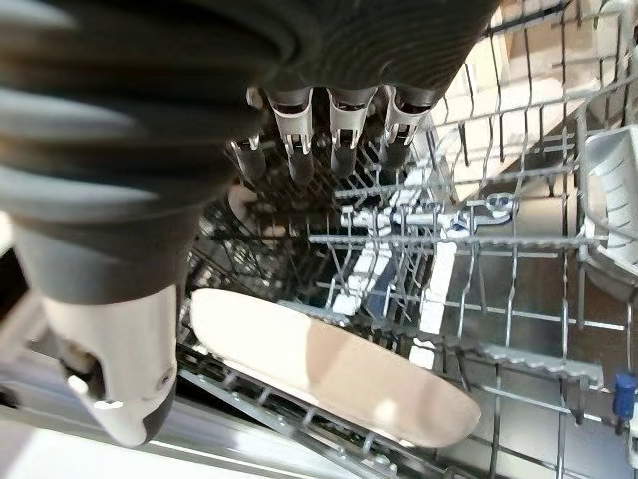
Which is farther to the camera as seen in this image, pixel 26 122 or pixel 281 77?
pixel 281 77

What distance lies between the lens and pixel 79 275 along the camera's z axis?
0.183 feet

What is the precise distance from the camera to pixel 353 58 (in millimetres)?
68

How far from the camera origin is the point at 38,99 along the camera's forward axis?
0.04 metres

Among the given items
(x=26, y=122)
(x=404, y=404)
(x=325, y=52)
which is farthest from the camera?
(x=404, y=404)

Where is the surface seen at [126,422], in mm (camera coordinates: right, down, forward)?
(-45, 42, 81)

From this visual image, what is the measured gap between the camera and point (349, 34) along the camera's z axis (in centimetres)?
6.1

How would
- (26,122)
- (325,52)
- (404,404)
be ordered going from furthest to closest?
(404,404) > (325,52) > (26,122)

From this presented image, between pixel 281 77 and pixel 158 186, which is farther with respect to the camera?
pixel 281 77

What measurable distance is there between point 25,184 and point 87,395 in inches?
2.00

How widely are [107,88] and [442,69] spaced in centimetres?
7.1

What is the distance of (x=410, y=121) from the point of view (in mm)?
128

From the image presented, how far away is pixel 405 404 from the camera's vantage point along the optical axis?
146mm

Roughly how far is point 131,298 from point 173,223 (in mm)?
17

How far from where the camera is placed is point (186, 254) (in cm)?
7.1

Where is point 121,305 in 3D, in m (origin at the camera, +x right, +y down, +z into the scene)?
(-0.035, 0.010, 0.060)

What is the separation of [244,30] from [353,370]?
0.14 m

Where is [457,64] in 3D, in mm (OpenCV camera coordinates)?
(36, -45, 75)

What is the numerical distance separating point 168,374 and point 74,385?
0.070 ft

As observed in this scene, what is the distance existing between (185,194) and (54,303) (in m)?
0.03

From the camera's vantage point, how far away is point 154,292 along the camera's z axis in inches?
2.49

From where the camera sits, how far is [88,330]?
6.2 centimetres

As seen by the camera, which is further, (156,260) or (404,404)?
(404,404)
